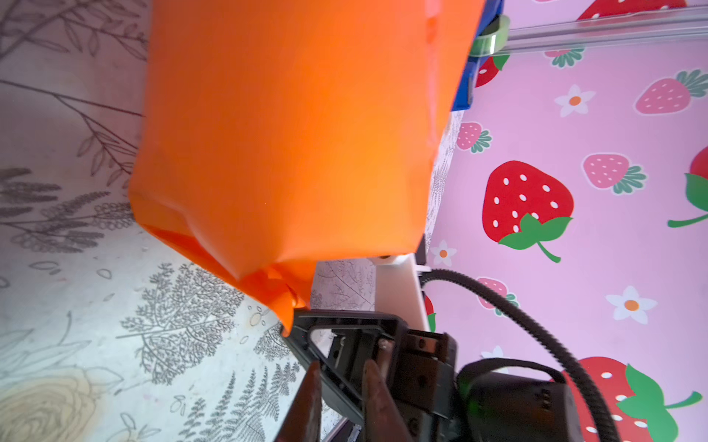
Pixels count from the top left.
(1) Please tell me the depth of pixel (48, 15) as seen from the camera. (in centimetres) Roughly is fine. Answer in JSON.
Solution: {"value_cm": 7}
(2) Pixel (339, 302) — depth, in centimetres? Roughly is fine. Answer in JSON.
Solution: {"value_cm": 27}
(3) Okay, pixel (54, 350) versus pixel (333, 380): which one's closer to the camera? Answer in JSON.
Solution: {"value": "pixel (54, 350)"}
(4) Would you say pixel (621, 44) is behind pixel (82, 178), depth-wise, from the camera's view? Answer in JSON.
Solution: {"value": true}
(5) distance pixel (48, 15) and pixel (54, 350)
(in centimetres) Roughly is fine. Answer in JSON.
Solution: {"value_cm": 10}
(6) How far does pixel (474, 272) lie from the point of view of this shot, in centimetres? Roughly is fine. Answer in JSON.
Solution: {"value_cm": 60}
